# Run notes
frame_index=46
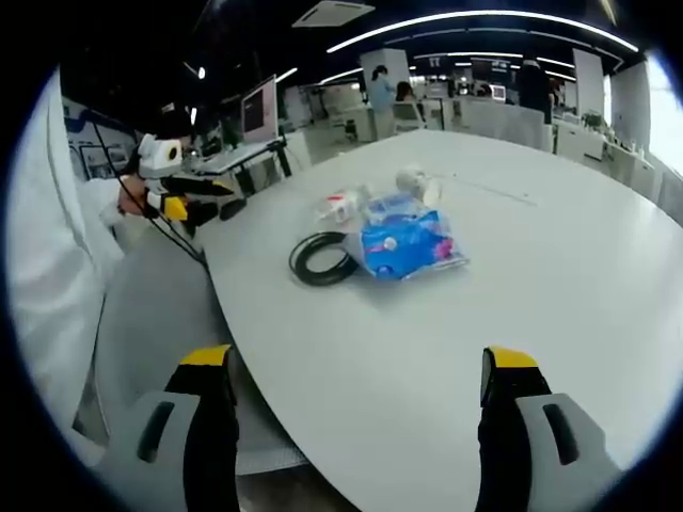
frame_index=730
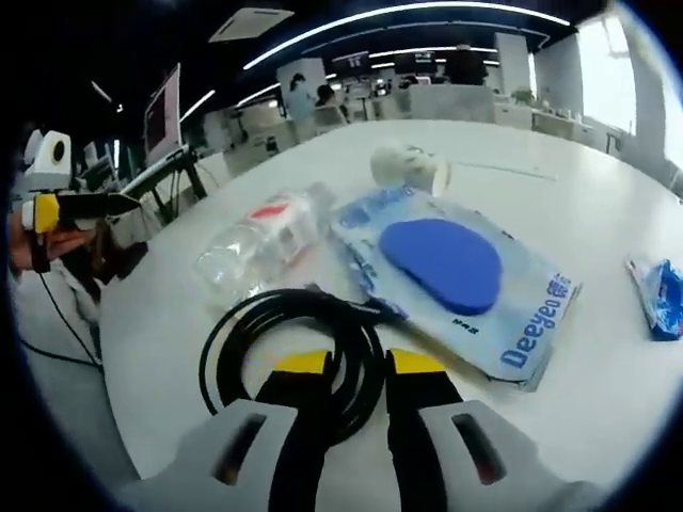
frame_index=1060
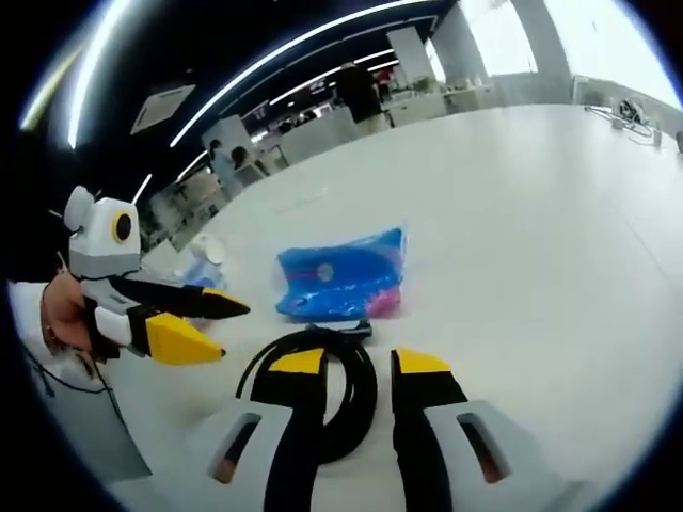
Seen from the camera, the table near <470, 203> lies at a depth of 24.9 centimetres.
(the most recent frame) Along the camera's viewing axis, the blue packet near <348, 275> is 21.6 centimetres out.
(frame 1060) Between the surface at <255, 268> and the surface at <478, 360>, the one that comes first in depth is the surface at <478, 360>.
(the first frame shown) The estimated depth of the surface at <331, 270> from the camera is 32.4 centimetres.
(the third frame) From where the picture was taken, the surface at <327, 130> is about 113.9 centimetres away.
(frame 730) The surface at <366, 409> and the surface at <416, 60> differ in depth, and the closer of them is the surface at <366, 409>.
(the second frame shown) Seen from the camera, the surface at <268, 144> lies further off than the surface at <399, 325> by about 401.9 centimetres.
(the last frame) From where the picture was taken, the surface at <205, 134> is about 380.5 centimetres away.
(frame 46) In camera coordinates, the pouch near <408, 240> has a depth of 30.4 centimetres.
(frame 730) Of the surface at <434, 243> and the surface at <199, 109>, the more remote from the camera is the surface at <199, 109>.
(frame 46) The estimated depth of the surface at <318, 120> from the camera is 456.2 centimetres.
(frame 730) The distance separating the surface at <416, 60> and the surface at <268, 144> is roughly 331.5 centimetres.
